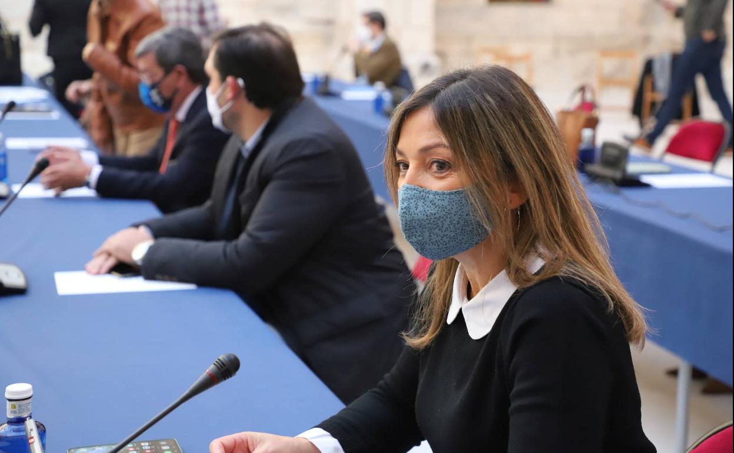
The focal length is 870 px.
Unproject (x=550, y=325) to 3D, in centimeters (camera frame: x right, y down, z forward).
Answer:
(22, 12, 102)

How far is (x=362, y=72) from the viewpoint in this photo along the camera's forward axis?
8070 mm

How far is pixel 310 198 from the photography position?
212 cm

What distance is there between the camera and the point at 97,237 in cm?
244

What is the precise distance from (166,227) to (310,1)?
9211mm

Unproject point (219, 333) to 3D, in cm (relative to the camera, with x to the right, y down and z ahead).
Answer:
(-29, 21, 174)

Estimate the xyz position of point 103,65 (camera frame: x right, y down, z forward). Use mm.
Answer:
(-1180, -724, 3910)

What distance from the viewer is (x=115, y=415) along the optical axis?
53.4 inches

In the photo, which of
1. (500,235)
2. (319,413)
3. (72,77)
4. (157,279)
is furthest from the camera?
(72,77)

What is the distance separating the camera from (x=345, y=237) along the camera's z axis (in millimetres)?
2197

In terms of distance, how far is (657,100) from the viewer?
9086 mm

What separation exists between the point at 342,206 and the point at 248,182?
0.28m

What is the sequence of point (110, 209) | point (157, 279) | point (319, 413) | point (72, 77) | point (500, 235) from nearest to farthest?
1. point (500, 235)
2. point (319, 413)
3. point (157, 279)
4. point (110, 209)
5. point (72, 77)

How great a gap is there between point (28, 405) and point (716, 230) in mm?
2169

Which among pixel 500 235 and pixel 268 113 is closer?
pixel 500 235

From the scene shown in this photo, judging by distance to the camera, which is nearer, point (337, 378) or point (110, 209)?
point (337, 378)

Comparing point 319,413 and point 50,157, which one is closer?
point 319,413

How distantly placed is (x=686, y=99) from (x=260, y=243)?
720cm

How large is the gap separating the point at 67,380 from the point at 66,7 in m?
5.17

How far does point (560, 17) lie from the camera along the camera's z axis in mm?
12289

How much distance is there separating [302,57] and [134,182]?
854 centimetres

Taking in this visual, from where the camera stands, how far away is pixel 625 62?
1213cm

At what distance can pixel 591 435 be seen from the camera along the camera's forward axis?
100 centimetres
